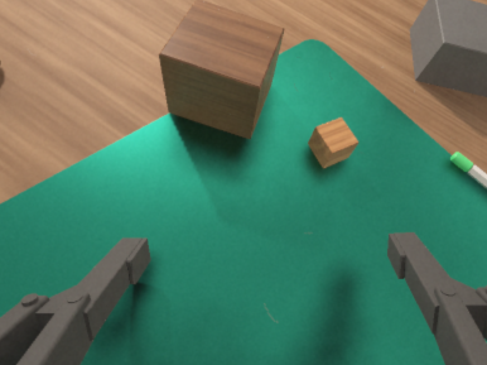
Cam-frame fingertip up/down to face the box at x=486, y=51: Up
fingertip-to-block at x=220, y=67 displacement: Left by 24 mm, up by 77 mm and forward by 37 mm
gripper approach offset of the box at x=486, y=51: 109 mm
